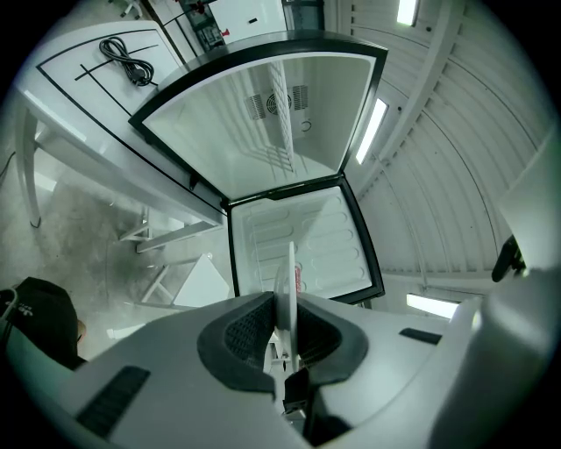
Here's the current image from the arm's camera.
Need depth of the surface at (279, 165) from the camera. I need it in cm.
49.5 centimetres.
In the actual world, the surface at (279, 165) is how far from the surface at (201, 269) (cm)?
77.6 centimetres.
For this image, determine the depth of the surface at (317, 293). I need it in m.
0.357 metres.
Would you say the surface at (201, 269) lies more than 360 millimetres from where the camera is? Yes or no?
Yes.
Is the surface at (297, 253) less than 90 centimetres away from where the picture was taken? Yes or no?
Yes.
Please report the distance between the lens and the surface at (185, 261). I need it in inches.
33.0 inches.
